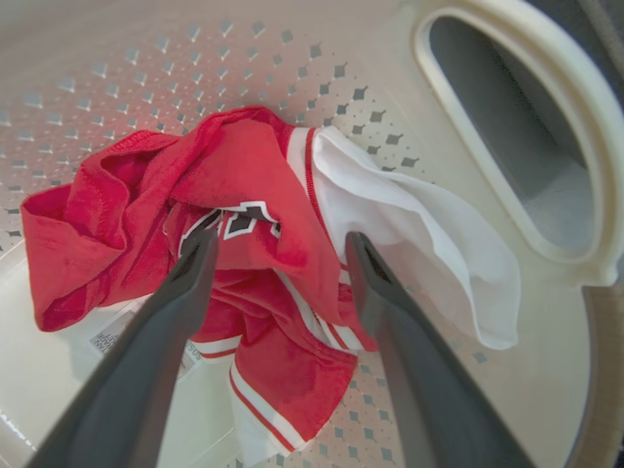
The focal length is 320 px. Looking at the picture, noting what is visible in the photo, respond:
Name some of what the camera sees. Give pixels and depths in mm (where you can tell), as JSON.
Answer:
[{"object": "paper label", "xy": [106, 338]}, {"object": "crumpled red garment", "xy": [246, 189], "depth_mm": 133}]

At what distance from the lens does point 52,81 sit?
87 mm

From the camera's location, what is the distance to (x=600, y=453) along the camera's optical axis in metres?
0.121

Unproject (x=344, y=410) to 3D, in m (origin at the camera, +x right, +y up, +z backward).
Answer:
(0.019, -0.104, -0.193)

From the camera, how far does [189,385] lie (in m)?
0.213

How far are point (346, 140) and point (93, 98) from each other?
104 millimetres

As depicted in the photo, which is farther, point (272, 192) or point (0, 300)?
point (0, 300)

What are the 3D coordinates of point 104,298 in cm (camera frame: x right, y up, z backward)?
(-10.3, -3.2, -14.8)

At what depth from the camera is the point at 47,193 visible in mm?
128

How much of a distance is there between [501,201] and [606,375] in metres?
0.074

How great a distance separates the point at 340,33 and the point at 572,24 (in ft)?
0.546

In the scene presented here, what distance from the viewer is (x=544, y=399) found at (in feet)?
0.455

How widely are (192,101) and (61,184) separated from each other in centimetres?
7.2

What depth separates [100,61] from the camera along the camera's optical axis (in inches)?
3.68

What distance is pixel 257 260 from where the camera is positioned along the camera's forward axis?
0.130 meters

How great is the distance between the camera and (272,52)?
127 mm

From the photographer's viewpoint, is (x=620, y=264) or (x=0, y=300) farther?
(x=0, y=300)
